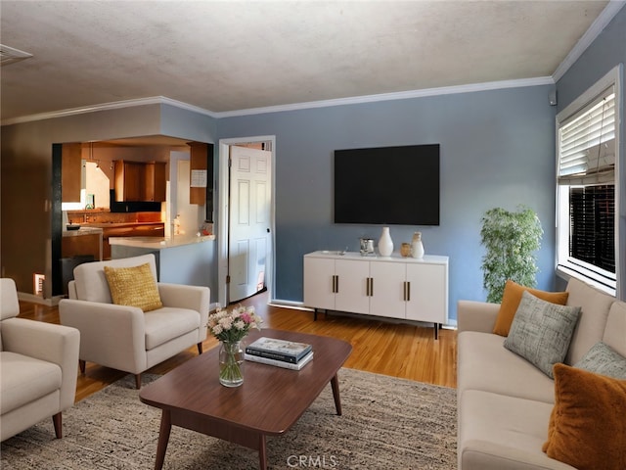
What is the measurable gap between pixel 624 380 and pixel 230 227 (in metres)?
4.59

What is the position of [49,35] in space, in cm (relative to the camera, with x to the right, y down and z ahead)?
(-191, -144, 282)

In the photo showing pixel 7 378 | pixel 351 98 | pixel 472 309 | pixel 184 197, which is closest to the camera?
pixel 7 378

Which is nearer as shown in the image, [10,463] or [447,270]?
[10,463]

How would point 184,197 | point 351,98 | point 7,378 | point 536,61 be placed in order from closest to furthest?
1. point 7,378
2. point 536,61
3. point 351,98
4. point 184,197

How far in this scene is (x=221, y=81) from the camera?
3.90 metres

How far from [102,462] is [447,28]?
3378 mm

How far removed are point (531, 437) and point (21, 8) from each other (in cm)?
354

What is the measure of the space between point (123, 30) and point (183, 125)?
6.69 feet

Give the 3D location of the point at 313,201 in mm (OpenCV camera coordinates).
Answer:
(6, -420, 4848)

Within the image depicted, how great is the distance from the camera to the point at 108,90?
4176 millimetres

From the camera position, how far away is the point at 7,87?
4129 millimetres

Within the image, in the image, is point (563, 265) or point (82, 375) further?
point (563, 265)

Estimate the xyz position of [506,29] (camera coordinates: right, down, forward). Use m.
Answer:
(1.38, -1.46, 2.78)

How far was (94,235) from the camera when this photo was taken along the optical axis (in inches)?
236

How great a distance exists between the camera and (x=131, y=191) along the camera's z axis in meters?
7.79

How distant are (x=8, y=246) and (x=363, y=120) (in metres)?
5.62

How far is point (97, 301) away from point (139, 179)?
216 inches

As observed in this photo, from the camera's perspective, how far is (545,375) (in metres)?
2.00

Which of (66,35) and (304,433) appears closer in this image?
(304,433)

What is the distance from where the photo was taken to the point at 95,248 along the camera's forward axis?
6.00 meters

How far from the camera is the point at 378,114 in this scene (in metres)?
4.46

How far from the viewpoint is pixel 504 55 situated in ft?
10.6
